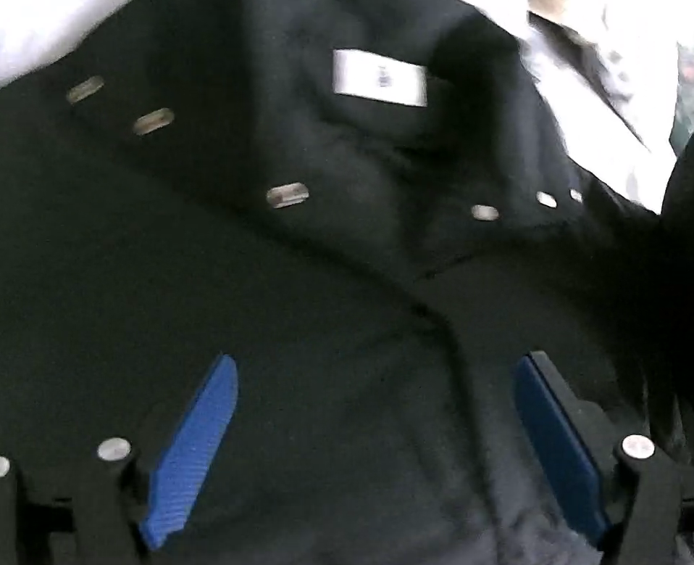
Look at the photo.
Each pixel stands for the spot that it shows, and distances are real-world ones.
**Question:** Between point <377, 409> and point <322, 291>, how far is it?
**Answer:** approx 5.9 centimeters

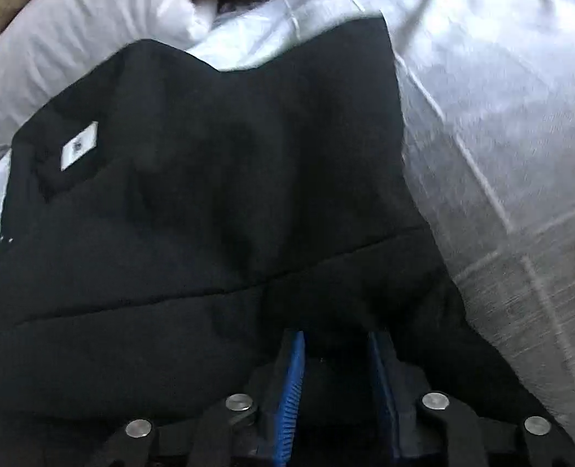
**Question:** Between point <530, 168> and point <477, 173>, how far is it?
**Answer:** approx 2.6 centimeters

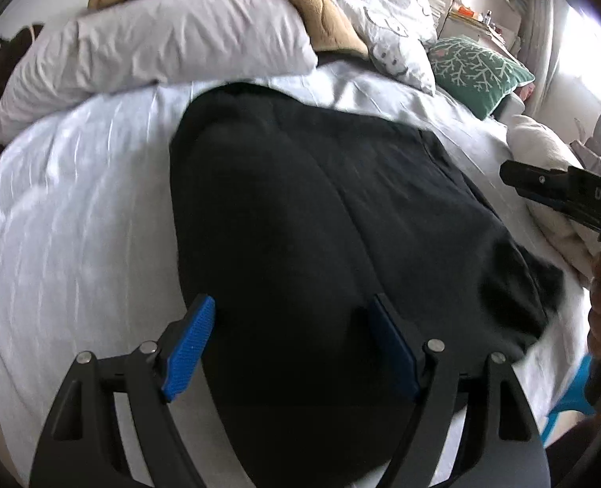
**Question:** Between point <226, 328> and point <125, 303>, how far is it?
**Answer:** approx 13.8 centimeters

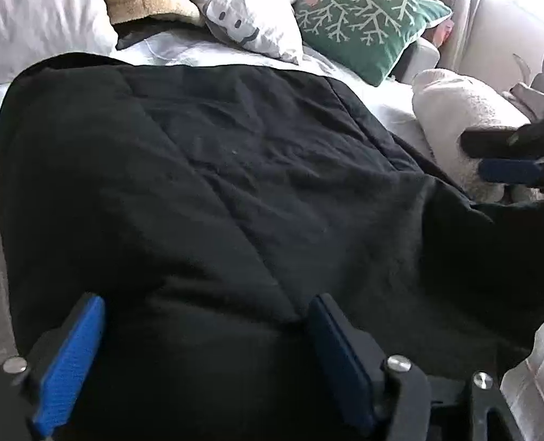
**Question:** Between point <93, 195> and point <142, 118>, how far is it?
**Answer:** approx 6.1 centimeters

